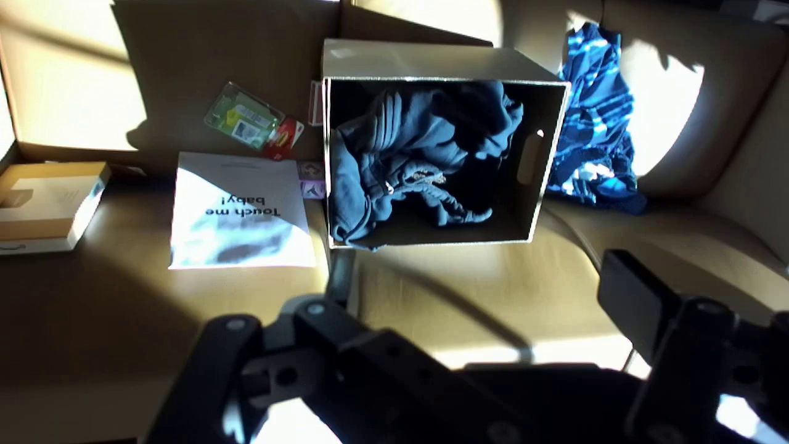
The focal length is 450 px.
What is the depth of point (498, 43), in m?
0.957
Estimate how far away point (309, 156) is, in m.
0.992
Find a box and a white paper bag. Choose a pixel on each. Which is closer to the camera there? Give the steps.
Box: pixel (407, 62), depth ≈ 74.5 cm
White paper bag: pixel (243, 203), depth ≈ 85.3 cm
Comparison: 74.5 < 85.3
Answer: box
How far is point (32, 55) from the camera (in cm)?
76.6
